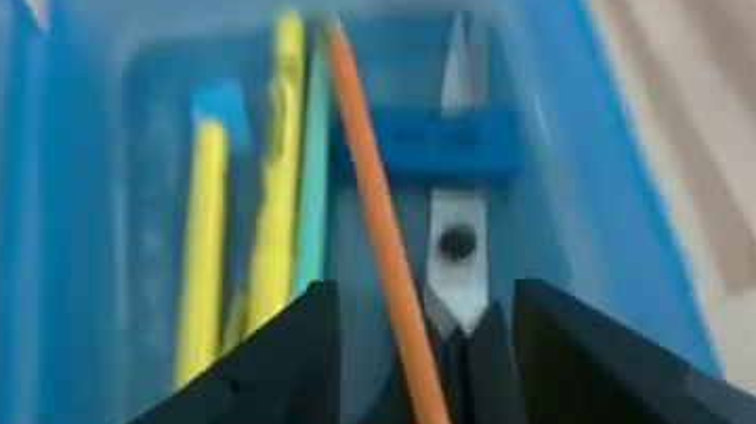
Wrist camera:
For the fingertips to be even with the yellow pencils @ (202, 238), the arm must advance 0.066 m.
Right now, the orange pencil @ (389, 263) is 0.058 m from the gripper tips.
The lateral and vertical move bringing the gripper in line with the small blue eraser @ (444, 141) is 0.012 m to the right and 0.003 m up.
The distance separating the red-handled scissors @ (452, 229) from the fingertips is 0.079 m.
Ignoring sideways offset, the small blue eraser @ (444, 141) is ahead of the fingertips along the approach axis by 0.090 m.
